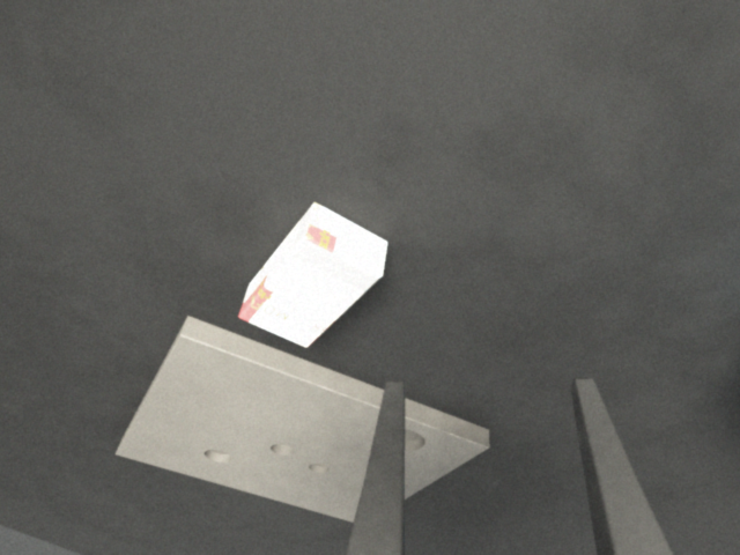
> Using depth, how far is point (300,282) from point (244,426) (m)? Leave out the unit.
0.12
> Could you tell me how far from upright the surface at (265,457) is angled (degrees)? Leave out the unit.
90
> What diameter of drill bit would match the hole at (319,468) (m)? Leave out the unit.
0.01
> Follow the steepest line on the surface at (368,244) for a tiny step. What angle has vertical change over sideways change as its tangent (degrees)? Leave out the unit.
90
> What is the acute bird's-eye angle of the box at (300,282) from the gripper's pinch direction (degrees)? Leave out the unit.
54
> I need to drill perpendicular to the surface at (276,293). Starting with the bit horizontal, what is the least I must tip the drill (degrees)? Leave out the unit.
90
